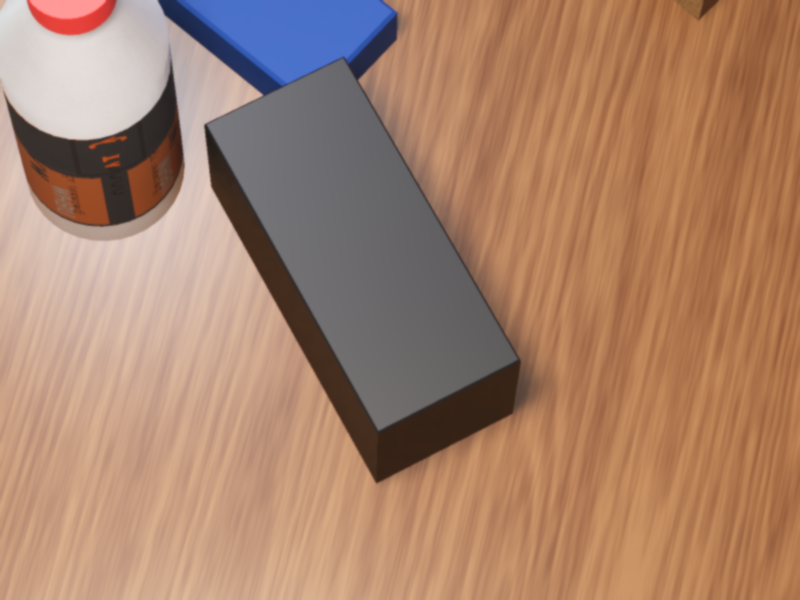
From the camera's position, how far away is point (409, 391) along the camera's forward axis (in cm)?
108.4

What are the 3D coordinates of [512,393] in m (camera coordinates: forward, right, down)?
(1.121, 0.040, 0.033)

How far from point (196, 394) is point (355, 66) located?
0.137 m

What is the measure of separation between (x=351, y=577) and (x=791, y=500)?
161 mm

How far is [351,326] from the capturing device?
3.582 feet

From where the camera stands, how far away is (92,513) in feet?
3.712

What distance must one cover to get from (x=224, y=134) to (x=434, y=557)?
168 mm

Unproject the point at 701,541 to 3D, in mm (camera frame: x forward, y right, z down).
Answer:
(1131, 108, 86)

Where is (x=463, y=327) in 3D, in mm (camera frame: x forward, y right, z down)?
(1092, 22, 10)

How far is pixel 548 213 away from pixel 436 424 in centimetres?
10.9

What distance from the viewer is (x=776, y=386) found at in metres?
1.151

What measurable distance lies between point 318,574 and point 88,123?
185 millimetres

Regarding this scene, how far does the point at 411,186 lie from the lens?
111.0 cm

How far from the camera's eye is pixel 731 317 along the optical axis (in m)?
1.160

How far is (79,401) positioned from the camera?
114.5cm

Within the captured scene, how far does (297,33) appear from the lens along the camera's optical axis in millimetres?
1167

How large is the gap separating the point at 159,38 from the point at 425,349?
141mm

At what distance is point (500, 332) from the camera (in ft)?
3.582

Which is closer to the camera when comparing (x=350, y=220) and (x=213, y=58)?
(x=350, y=220)

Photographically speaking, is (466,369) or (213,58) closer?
(466,369)
